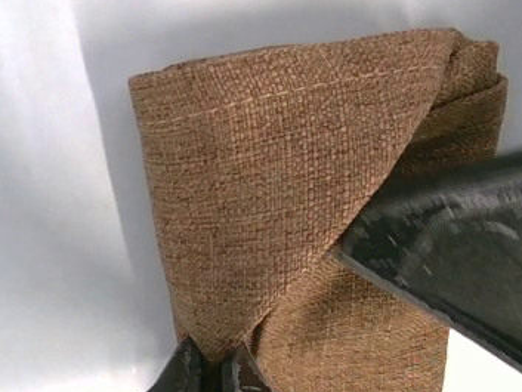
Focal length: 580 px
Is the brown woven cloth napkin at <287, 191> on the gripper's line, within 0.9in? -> nope
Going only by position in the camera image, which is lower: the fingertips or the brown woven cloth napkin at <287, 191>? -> The fingertips.
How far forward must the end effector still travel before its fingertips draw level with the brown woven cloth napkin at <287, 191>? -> 0.4in.
